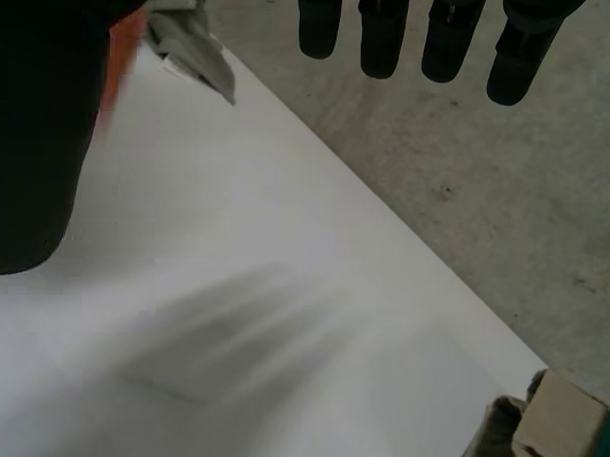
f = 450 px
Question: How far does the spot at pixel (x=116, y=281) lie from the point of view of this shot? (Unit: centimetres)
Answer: 25.6 centimetres

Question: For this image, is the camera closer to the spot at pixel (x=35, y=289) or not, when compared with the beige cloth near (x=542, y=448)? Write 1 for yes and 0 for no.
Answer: 1

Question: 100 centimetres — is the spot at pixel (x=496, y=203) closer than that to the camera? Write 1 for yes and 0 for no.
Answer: 1

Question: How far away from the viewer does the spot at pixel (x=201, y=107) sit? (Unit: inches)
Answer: 20.0 inches

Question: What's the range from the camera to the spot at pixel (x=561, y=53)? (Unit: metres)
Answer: 0.555 metres

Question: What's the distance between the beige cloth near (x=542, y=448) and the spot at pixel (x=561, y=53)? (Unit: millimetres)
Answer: 481 millimetres

